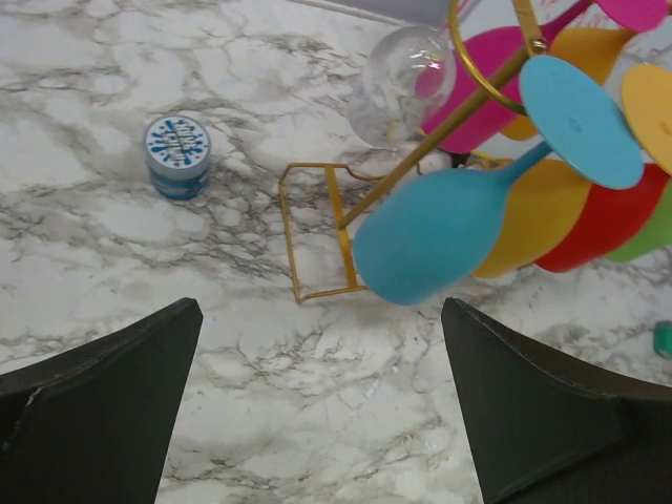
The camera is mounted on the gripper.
> Which is closer to where the photo was taken from, the spot at pixel x=530, y=342 or the spot at pixel x=296, y=65? Answer in a sentence.
The spot at pixel x=530, y=342 is in front.
> How far back is the spot at pixel x=352, y=264 relative to the spot at pixel x=416, y=80, as seen by the camera? Tell me briefly.
Looks like 16.1cm.
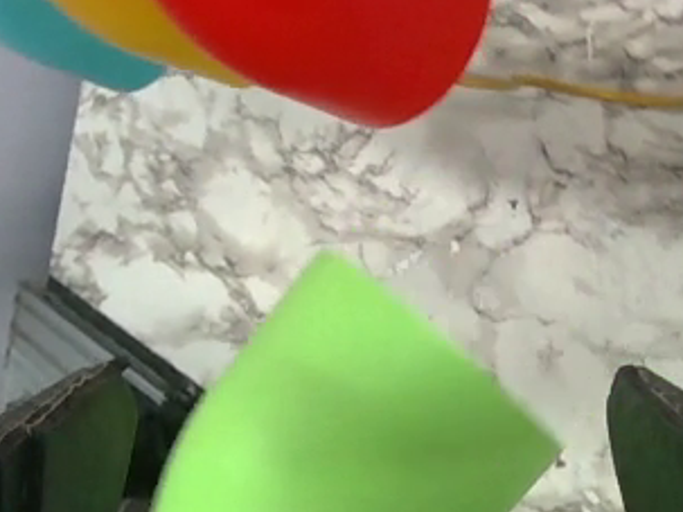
> Which is closer to where the photo was taken from, the spot at pixel x=215, y=256 or the spot at pixel x=350, y=488? Answer in a sentence.
The spot at pixel x=350, y=488 is in front.
> How far back is the spot at pixel x=32, y=168 relative to the spot at pixel x=336, y=506, as seen by the camera? Tell me briefly.
Looks like 70.0cm.
